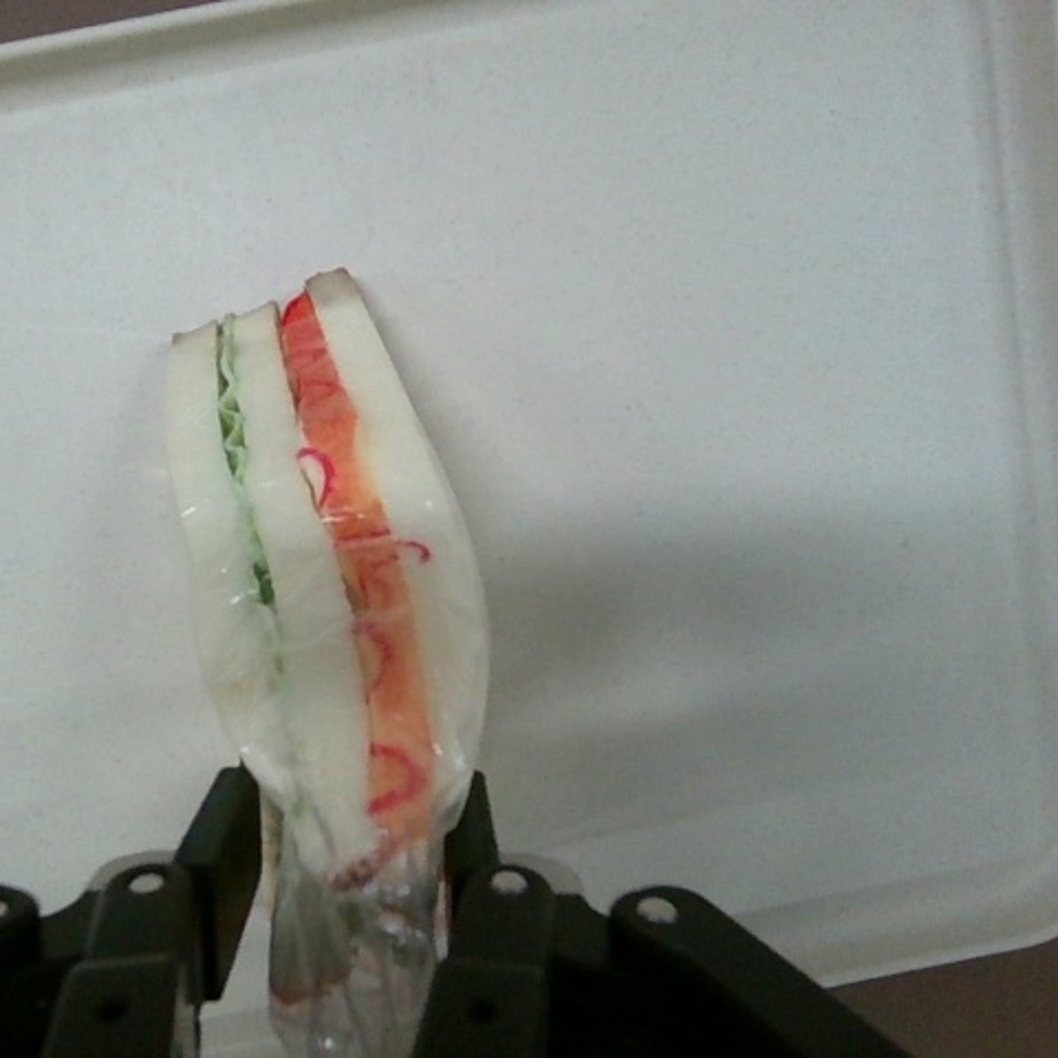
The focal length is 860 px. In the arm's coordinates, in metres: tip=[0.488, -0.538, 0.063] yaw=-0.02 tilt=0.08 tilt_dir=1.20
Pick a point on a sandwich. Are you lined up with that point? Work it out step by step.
Sandwich: pixel (325, 596)
Spot straight below the gripper: (354, 814)
Offset right in the image ≈ -0.003 m
Offset up in the image ≈ 0.044 m
Image right, in the arm's axes = (cos(yaw), sin(yaw)) = (cos(-0.02), sin(-0.02)) = (1.000, -0.020)
Image up, in the arm's axes = (-sin(yaw), cos(yaw)) = (0.020, 1.000)
Move = offset right × image right + offset up × image up = -0.003 × (1.000, -0.020) + 0.044 × (0.020, 1.000) = (-0.002, 0.044) m
New position = tip + move = (0.488, -0.538) + (-0.002, 0.044) = (0.486, -0.494) m
Length of the move = √((-0.002)² + 0.044²) = 0.044 m
Lined up (within 0.02 m)? 0.044 ≥ 0.02, so no
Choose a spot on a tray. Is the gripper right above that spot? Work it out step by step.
Tray: pixel (765, 441)
Spot straight below the gripper: (354, 814)
Offset right in the image ≈ 0.104 m
Offset up in the image ≈ 0.071 m
Image right, in the arm's axes = (cos(yaw), sin(yaw)) = (cos(-0.02), sin(-0.02)) = (1.000, -0.020)
Image up, in the arm's axes = (-sin(yaw), cos(yaw)) = (0.020, 1.000)
Move = offset right × image right + offset up × image up = 0.104 × (1.000, -0.020) + 0.071 × (0.020, 1.000) = (0.105, 0.069) m
New position = tip + move = (0.488, -0.538) + (0.105, 0.069) = (0.593, -0.469) m
Length of the move = √(0.105² + 0.069²) = 0.126 m
Lined up (within 0.02 m)? 0.126 ≥ 0.02, so no
